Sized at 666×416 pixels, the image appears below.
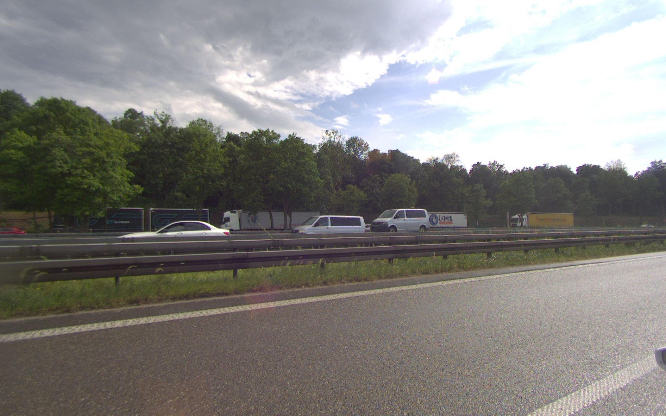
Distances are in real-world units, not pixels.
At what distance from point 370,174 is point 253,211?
40450 millimetres

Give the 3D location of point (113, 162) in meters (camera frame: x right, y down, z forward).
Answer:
(-19.05, -3.83, 30.25)

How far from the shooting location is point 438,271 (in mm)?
8662

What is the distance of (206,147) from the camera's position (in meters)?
36.9

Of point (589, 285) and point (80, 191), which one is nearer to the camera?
point (589, 285)

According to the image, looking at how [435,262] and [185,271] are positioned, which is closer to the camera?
[185,271]

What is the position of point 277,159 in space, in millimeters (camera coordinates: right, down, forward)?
(-6452, -5427, 40530)

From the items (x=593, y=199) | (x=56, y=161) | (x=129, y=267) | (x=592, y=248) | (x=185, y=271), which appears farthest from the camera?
(x=593, y=199)

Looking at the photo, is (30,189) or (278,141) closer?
(30,189)

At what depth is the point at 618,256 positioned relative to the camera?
12.1m

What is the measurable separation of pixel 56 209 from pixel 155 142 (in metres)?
30.8

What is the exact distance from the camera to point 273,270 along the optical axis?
7.29m

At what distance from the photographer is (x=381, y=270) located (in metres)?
8.00

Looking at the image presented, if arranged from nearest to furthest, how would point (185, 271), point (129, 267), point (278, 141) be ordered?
point (129, 267) → point (185, 271) → point (278, 141)

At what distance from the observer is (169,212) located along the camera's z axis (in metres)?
49.4

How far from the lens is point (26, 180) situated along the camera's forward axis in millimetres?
28149

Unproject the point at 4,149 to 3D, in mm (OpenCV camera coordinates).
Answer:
(-24728, -4193, 26321)

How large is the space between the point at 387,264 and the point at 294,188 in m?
34.9

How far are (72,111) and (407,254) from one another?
114 feet

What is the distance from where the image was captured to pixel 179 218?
164 feet

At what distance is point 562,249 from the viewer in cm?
1261

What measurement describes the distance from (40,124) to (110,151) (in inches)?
227

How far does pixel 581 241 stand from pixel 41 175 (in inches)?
1380
